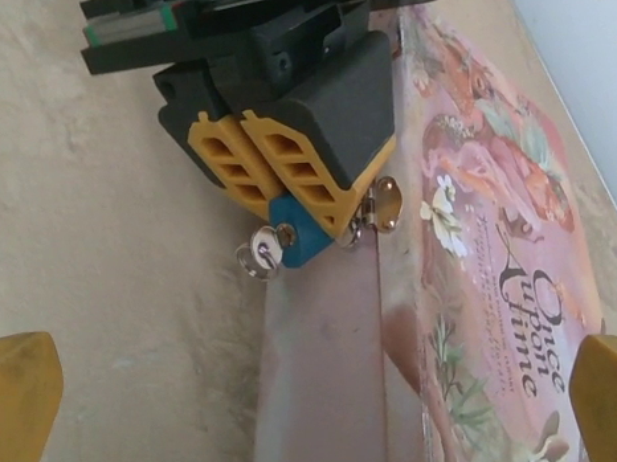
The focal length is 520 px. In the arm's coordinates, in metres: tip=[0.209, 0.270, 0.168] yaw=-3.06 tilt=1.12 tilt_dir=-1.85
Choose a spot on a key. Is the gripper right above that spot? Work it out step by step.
Key: pixel (257, 252)
Spot straight below the gripper: (87, 421)
Gap right in the picture: about 0.019 m
Gap up in the picture: about 0.044 m
Picture right, in the arm's axes = (cos(yaw), sin(yaw)) = (cos(-3.06), sin(-3.06)) = (-0.997, -0.082)
Picture up, in the arm's axes = (-sin(yaw), cos(yaw)) = (0.082, -0.997)
Move = gap right * picture right + gap up * picture up = 0.019 * (-0.997, -0.082) + 0.044 * (0.082, -0.997) = (-0.015, -0.045) m
Target = tip + move = (0.209, 0.270) + (-0.015, -0.045) = (0.194, 0.225) m
Length of the move = sqrt((-0.015)^2 + (-0.045)^2) = 0.047 m
Lined up (within 0.02 m)? 0.047 >= 0.02, so no
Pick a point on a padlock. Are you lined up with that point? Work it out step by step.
Padlock: pixel (302, 242)
Spot straight below the gripper: (87, 421)
Gap right in the picture: about 0.035 m
Gap up in the picture: about 0.050 m
Picture right, in the arm's axes = (cos(yaw), sin(yaw)) = (cos(-3.06), sin(-3.06)) = (-0.997, -0.082)
Picture up, in the arm's axes = (-sin(yaw), cos(yaw)) = (0.082, -0.997)
Move = gap right * picture right + gap up * picture up = 0.035 * (-0.997, -0.082) + 0.050 * (0.082, -0.997) = (-0.031, -0.053) m
Target = tip + move = (0.209, 0.270) + (-0.031, -0.053) = (0.178, 0.217) m
Length of the move = sqrt((-0.031)^2 + (-0.053)^2) = 0.061 m
Lined up (within 0.02 m)? 0.061 >= 0.02, so no
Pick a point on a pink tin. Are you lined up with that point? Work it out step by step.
Pink tin: pixel (487, 253)
Spot straight below the gripper: (87, 421)
Gap right in the picture: about 0.132 m
Gap up in the picture: about 0.067 m
Picture right, in the arm's axes = (cos(yaw), sin(yaw)) = (cos(-3.06), sin(-3.06)) = (-0.997, -0.082)
Picture up, in the arm's axes = (-sin(yaw), cos(yaw)) = (0.082, -0.997)
Move = gap right * picture right + gap up * picture up = 0.132 * (-0.997, -0.082) + 0.067 * (0.082, -0.997) = (-0.126, -0.078) m
Target = tip + move = (0.209, 0.270) + (-0.126, -0.078) = (0.083, 0.192) m
Length of the move = sqrt((-0.126)^2 + (-0.078)^2) = 0.148 m
Lined up (within 0.02 m)? 0.148 >= 0.02, so no
